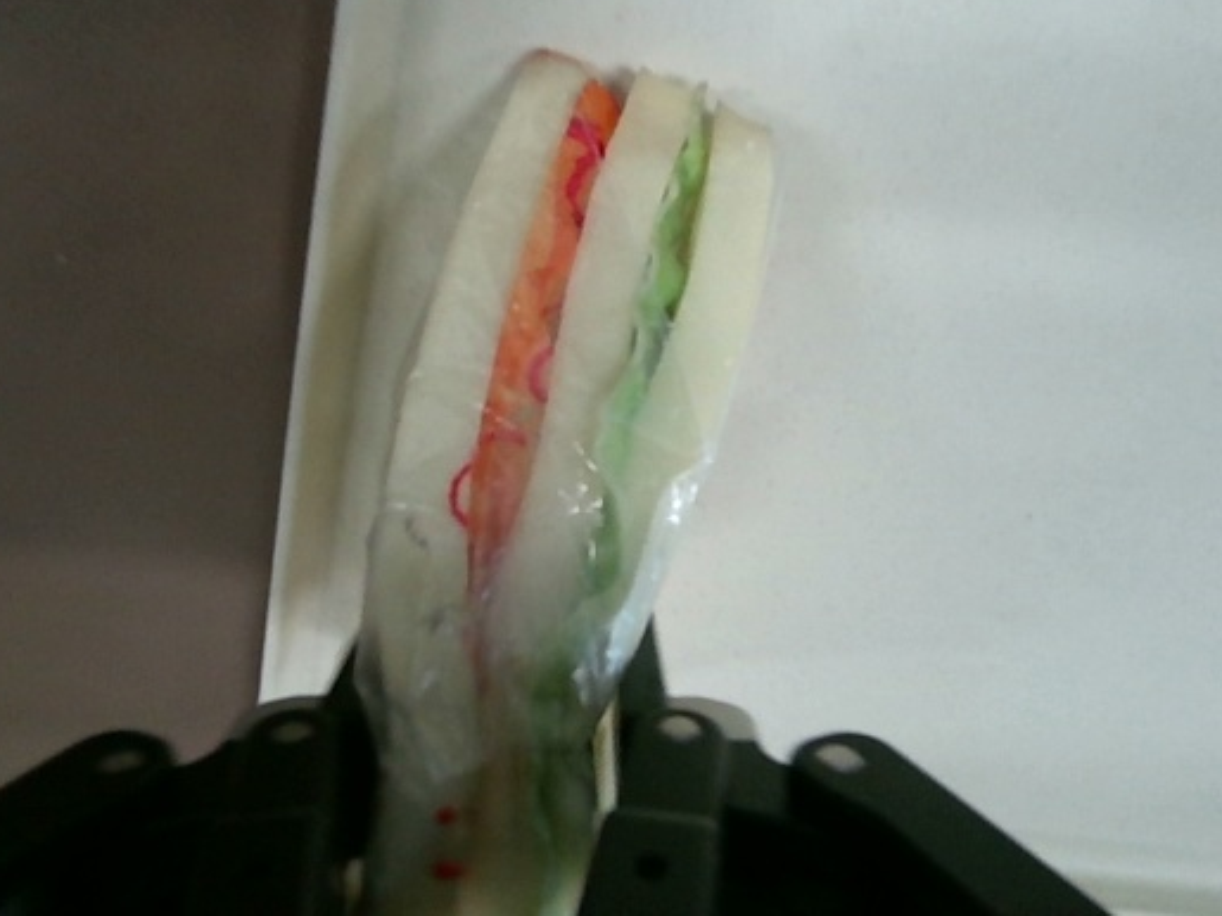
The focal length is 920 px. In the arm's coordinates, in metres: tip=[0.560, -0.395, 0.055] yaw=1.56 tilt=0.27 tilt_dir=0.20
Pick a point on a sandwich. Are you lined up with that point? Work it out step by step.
Sandwich: at (577, 444)
Going straight down, the gripper lands at: (514, 484)
Offset right in the picture ≈ 0.011 m
Offset up in the picture ≈ 0.053 m
Picture right, in the arm's axes = (cos(yaw), sin(yaw)) = (cos(1.56), sin(1.56)) = (0.011, 1.000)
Picture up, in the arm's axes = (-sin(yaw), cos(yaw)) = (-1.000, 0.011)
Move = offset right × picture right + offset up × picture up = 0.011 × (0.011, 1.000) + 0.053 × (-1.000, 0.011) = (-0.053, 0.012) m
Goal = tip + move = (0.560, -0.395) + (-0.053, 0.012) = (0.507, -0.383) m
Distance to move = √((-0.053)² + 0.012²) = 0.054 m
Lined up (within 0.02 m)? 0.054 ≥ 0.02, so no
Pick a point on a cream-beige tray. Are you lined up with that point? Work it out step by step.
Cream-beige tray: at (1004, 252)
Going straight down, the gripper lands at: (514, 484)
Offset right in the picture ≈ 0.107 m
Offset up in the picture ≈ 0.053 m
Picture right, in the arm's axes = (cos(yaw), sin(yaw)) = (cos(1.56), sin(1.56)) = (0.011, 1.000)
Picture up, in the arm's axes = (-sin(yaw), cos(yaw)) = (-1.000, 0.011)
Move = offset right × picture right + offset up × picture up = 0.107 × (0.011, 1.000) + 0.053 × (-1.000, 0.011) = (-0.052, 0.108) m
Goal = tip + move = (0.560, -0.395) + (-0.052, 0.108) = (0.508, -0.287) m
Distance to move = √((-0.052)² + 0.108²) = 0.120 m
Lined up (within 0.02 m)? 0.120 ≥ 0.02, so no
